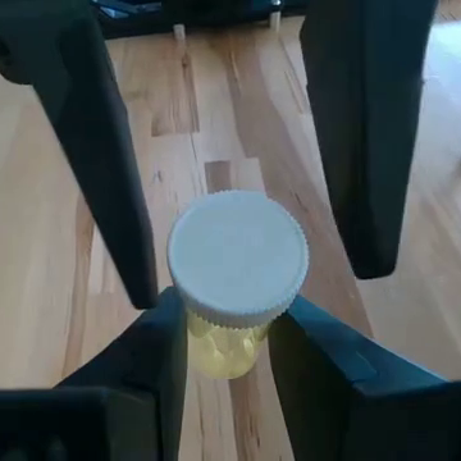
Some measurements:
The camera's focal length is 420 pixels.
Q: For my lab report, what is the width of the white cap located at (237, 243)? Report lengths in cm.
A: Around 2.4 cm across.
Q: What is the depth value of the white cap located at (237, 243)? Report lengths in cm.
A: That's 7.4 cm.
